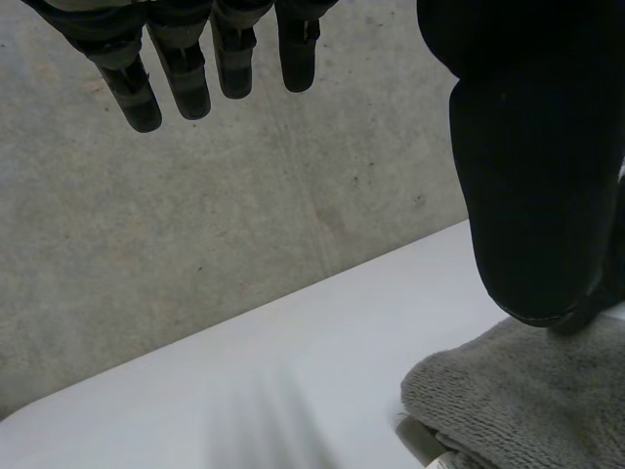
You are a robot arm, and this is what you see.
the surface at x=169, y=434 depth ... 42cm
distance from camera to the surface at x=401, y=294 ... 57cm
true distance the surface at x=265, y=349 to the surface at x=90, y=332 ... 29cm
the surface at x=1, y=307 farther than the surface at x=329, y=439 by ... 20cm
the surface at x=265, y=349 depth estimate ... 54cm
the surface at x=384, y=432 depth (from camera) ... 34cm
the surface at x=90, y=332 observed depth ... 60cm
range the surface at x=1, y=307 to the surface at x=329, y=439 ... 52cm
